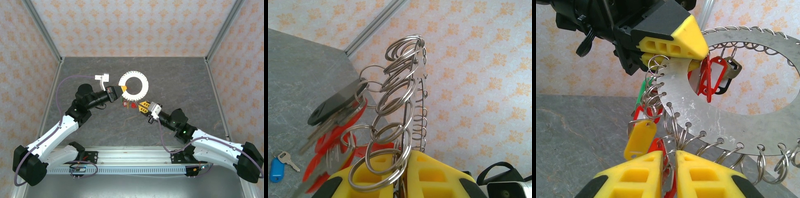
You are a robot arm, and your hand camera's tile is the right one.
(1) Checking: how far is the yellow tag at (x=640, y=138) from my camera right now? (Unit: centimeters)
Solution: About 15.1 cm.
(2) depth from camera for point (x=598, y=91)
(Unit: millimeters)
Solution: 726 mm from the camera.
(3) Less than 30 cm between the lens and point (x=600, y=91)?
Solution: nope
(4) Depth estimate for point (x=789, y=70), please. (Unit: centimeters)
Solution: I'd estimate 54.5 cm.
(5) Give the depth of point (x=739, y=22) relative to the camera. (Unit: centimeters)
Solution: Around 68.8 cm.
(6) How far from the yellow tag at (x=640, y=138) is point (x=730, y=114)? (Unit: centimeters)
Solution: Estimated: 8.5 cm.
